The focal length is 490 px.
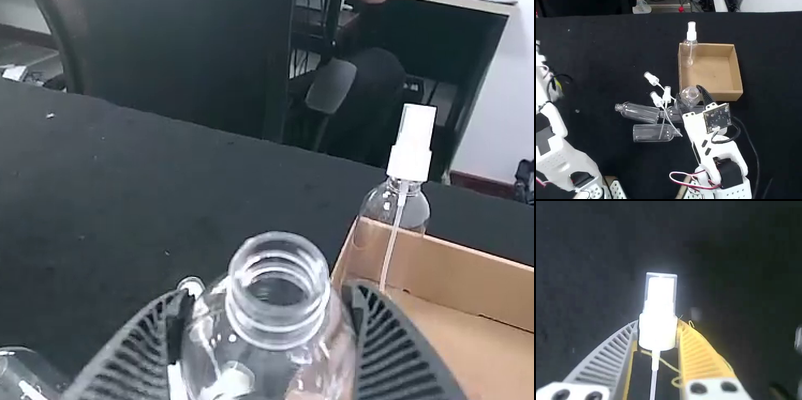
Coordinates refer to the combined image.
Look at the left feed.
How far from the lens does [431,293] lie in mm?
327

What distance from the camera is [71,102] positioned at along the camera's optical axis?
0.476 metres

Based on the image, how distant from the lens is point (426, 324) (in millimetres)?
314

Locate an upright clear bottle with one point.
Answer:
(278,270)

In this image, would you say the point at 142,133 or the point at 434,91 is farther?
the point at 434,91

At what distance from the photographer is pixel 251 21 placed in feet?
2.025

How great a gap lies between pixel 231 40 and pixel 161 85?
136mm

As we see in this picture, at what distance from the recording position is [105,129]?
446mm

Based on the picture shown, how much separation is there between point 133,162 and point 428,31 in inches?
34.10

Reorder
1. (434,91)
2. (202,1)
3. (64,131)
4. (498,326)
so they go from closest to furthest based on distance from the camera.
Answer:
1. (498,326)
2. (64,131)
3. (202,1)
4. (434,91)

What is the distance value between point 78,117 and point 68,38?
1.056 feet

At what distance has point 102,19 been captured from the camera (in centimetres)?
68.7

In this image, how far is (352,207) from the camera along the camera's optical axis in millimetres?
398

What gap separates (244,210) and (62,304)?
0.476 ft

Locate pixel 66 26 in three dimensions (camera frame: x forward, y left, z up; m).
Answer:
(0.709, 0.283, 0.245)

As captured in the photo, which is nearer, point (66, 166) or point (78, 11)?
point (66, 166)

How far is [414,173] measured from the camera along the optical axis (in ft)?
0.863

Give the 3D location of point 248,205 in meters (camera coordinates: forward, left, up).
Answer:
(0.388, 0.015, -0.005)
